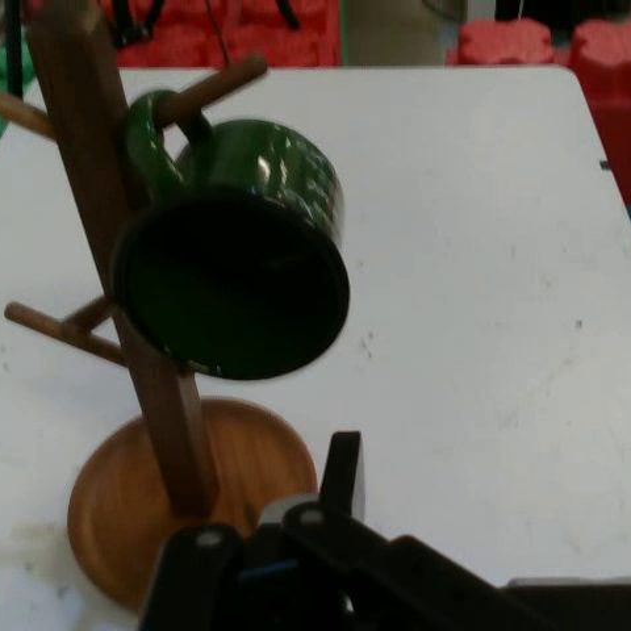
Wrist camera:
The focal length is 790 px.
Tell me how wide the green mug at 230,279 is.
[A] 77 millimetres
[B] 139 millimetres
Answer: [A]
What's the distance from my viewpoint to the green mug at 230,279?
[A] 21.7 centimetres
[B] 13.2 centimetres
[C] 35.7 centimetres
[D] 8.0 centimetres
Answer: [C]
